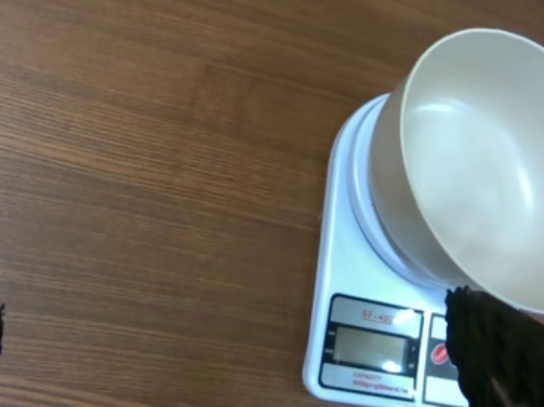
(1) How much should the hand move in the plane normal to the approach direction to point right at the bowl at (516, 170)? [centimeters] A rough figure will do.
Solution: Right: 20 cm; down: 10 cm
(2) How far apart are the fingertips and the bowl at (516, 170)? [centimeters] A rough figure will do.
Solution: 32 cm
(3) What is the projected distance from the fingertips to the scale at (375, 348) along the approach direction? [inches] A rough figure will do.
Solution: 5 in
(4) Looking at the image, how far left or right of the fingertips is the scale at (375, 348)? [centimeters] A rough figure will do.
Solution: Right: 9 cm
